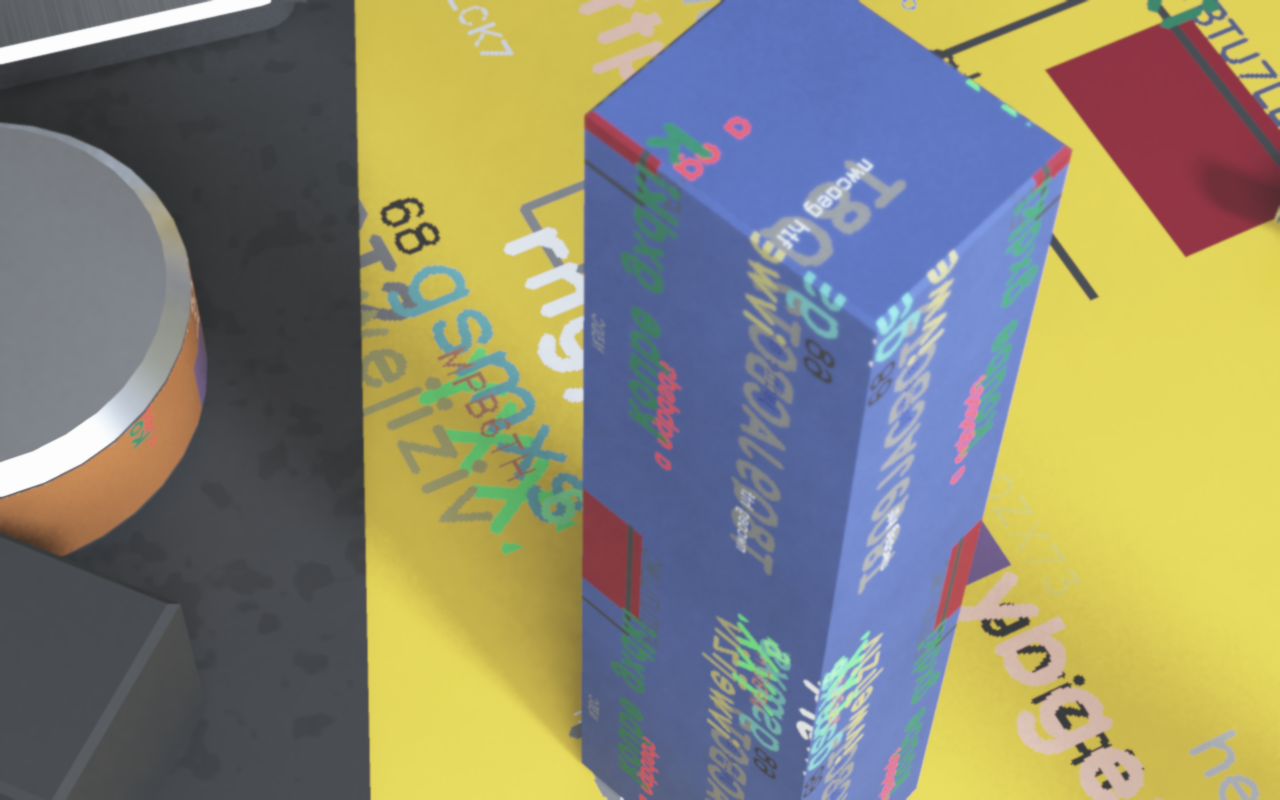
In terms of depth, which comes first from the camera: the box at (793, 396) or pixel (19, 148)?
the box at (793, 396)

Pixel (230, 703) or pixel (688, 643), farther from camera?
pixel (230, 703)

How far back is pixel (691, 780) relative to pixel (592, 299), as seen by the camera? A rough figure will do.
about 91 mm

